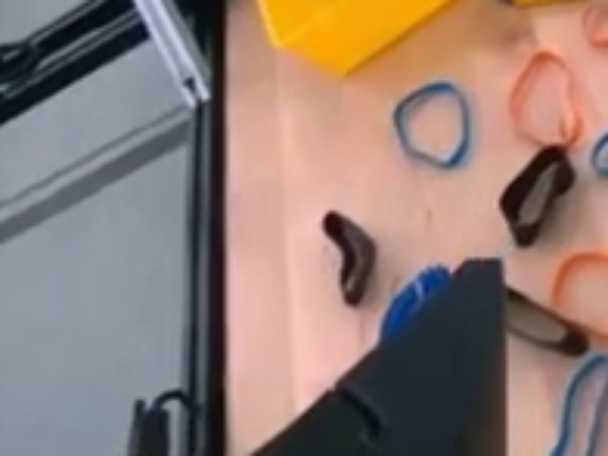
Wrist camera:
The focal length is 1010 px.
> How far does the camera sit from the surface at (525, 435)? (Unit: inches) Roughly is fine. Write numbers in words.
Eighteen inches
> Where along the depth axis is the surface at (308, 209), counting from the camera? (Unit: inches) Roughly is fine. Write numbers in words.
Twenty-five inches
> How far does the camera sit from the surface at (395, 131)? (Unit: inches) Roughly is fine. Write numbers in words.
Twenty-four inches
